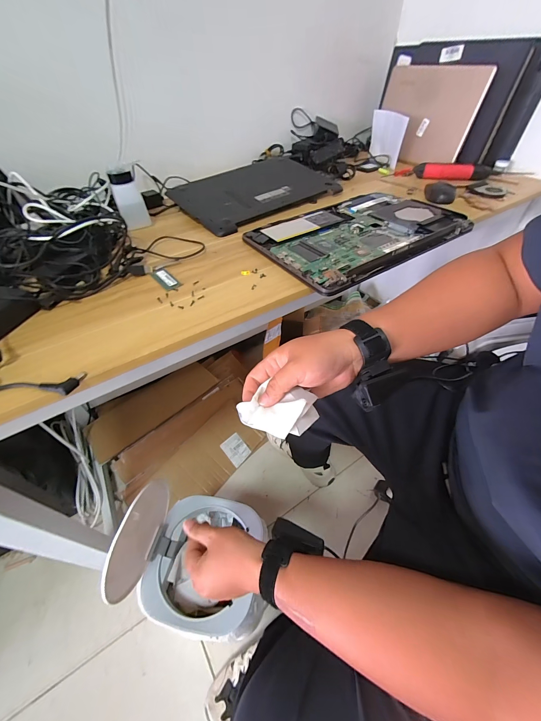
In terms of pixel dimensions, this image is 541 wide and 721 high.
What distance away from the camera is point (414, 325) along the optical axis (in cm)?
31.8

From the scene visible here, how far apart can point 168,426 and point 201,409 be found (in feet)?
0.415

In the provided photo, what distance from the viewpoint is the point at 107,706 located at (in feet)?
1.987

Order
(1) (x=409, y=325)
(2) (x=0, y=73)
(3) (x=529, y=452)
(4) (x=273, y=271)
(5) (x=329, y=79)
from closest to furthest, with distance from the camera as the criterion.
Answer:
(3) (x=529, y=452), (1) (x=409, y=325), (4) (x=273, y=271), (2) (x=0, y=73), (5) (x=329, y=79)

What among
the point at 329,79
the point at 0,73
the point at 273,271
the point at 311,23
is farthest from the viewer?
the point at 329,79

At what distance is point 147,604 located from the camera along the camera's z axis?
50.5 centimetres

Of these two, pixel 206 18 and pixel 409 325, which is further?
pixel 206 18

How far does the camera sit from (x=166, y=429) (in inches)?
37.91

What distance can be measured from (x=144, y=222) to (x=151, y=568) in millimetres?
700

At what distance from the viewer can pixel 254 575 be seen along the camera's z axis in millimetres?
323

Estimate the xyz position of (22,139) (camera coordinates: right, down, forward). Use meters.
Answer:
(-0.581, -0.519, 0.656)

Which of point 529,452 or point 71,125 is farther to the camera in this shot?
point 71,125

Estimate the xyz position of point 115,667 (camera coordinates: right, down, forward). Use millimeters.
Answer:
(-355, 705, 642)

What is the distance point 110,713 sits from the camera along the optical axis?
600 mm

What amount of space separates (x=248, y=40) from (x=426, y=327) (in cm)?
76.6

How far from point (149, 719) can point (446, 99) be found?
162.1 cm

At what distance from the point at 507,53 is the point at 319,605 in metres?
1.078

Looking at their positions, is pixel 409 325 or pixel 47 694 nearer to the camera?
pixel 409 325

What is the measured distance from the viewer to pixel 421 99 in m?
0.751

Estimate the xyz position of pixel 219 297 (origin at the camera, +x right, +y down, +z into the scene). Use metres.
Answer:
(-0.077, -0.095, 0.426)

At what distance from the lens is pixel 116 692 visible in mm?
620

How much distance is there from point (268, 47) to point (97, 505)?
50.74 inches

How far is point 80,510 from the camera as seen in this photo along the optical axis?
842mm
